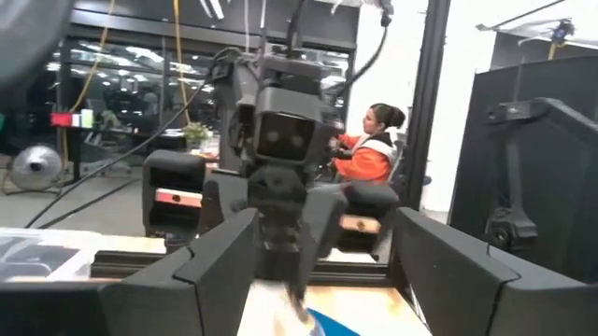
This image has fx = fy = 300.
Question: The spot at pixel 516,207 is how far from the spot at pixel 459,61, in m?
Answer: 3.324 m

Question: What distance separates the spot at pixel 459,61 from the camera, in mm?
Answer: 3377 mm

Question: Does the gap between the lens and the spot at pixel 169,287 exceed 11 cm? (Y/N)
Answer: N

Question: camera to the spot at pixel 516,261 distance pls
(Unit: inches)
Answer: 2.6 in

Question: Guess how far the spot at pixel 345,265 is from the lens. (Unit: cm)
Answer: 66.3 cm

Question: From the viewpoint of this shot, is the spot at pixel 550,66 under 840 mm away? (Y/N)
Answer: N

